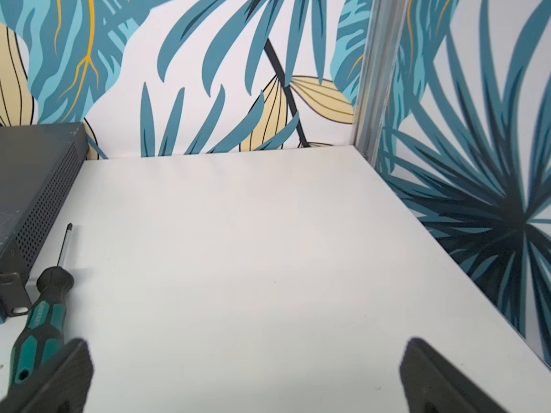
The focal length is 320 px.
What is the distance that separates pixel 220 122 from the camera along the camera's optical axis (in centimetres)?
49.5

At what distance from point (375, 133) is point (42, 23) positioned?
50.2cm

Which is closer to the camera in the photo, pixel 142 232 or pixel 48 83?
pixel 142 232

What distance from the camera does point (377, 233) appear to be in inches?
14.28

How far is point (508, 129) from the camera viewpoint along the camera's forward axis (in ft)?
1.033

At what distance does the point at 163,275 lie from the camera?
295 millimetres

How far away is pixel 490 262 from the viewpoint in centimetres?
35.8

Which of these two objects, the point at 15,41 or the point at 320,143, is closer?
the point at 15,41

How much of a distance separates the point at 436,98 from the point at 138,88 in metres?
0.397

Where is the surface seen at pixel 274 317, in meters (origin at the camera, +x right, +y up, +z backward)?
(-0.003, -0.083, -0.271)

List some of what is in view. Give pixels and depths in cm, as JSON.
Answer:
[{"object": "green-handled screwdriver", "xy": [43, 320], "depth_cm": 22.0}]

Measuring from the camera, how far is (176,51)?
1.398ft

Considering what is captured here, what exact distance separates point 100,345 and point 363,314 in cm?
20.6

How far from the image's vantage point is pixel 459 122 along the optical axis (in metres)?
0.372

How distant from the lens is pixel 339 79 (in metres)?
0.501

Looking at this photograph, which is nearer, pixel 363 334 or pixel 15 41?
pixel 363 334

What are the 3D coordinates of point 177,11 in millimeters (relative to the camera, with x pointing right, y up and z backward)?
(-133, 246, -401)

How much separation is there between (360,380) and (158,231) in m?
0.226
